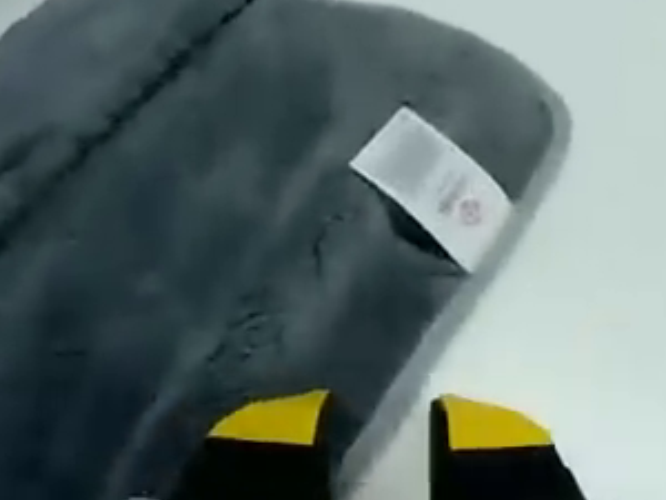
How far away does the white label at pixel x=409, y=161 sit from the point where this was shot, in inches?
6.2 in
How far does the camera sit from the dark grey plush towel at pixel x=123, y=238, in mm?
156 mm
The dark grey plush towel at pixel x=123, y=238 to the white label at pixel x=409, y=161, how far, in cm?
10.7 cm
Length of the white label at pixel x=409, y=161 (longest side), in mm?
53 mm
